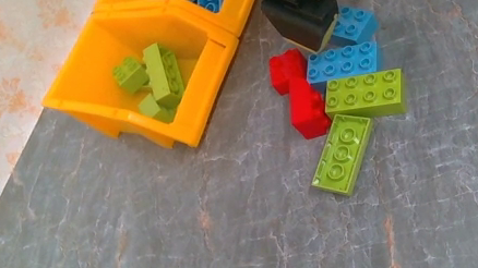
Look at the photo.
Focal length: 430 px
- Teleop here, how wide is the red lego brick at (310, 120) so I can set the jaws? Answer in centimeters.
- 3.1 centimeters.
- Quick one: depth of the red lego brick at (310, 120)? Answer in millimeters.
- 353 millimeters.
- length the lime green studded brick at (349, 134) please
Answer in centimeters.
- 6.5 centimeters.
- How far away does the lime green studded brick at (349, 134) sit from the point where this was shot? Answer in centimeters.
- 35.1 centimeters.
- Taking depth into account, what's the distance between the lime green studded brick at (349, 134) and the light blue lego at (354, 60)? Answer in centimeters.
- 6.8 centimeters.
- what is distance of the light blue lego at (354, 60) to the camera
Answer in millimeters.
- 371 millimeters.
